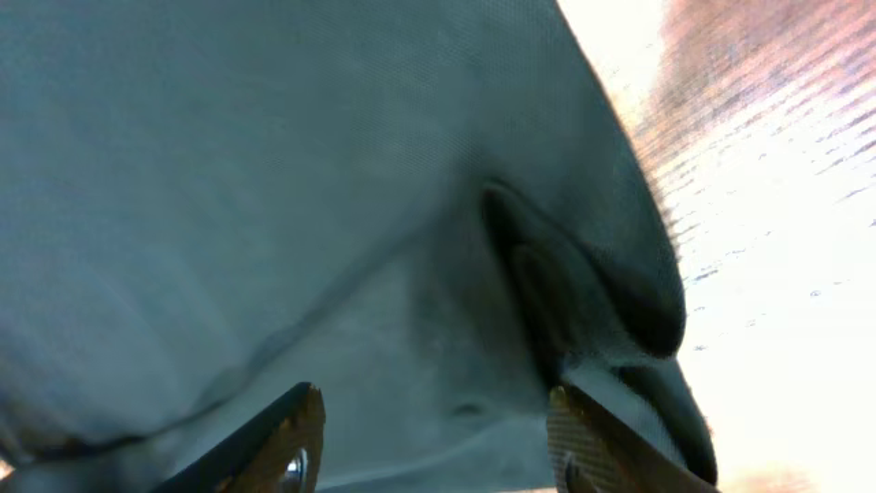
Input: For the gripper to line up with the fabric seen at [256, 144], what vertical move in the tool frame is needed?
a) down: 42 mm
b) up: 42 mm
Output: b)
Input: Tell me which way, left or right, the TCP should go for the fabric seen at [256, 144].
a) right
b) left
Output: b)
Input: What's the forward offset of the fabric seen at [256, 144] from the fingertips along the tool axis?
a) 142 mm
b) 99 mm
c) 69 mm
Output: c)
